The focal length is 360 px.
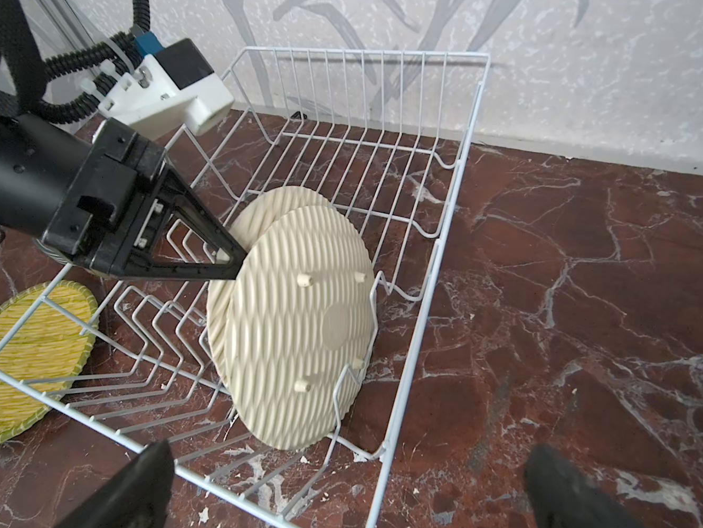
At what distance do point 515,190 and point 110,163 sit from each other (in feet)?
1.381

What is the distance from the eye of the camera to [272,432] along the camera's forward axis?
250mm

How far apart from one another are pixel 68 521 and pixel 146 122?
20.2 cm

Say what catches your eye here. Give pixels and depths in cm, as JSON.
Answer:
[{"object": "ribbed cream plate", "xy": [305, 330], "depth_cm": 25.9}]

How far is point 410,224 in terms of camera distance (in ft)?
1.419

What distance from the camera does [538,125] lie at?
488 millimetres

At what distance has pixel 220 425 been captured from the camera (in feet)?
1.144

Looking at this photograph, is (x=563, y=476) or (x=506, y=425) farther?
(x=506, y=425)

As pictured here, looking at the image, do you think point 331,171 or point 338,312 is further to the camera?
point 331,171

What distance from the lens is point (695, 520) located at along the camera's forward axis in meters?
0.267

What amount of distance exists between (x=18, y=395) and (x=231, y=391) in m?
0.341

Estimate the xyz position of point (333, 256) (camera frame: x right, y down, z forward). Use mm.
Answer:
(-15, -6, 288)

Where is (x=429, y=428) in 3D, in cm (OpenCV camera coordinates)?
(6.9, 13.6, 32.2)

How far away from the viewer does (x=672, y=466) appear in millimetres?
284

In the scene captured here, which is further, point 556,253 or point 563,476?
point 556,253

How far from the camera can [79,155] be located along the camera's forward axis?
186 mm

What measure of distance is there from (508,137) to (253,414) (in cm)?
46.9

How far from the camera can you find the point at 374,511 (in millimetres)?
199
